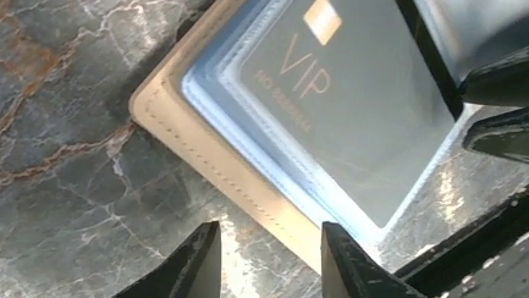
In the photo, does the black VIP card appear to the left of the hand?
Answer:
No
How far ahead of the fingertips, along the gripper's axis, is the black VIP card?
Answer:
32 millimeters
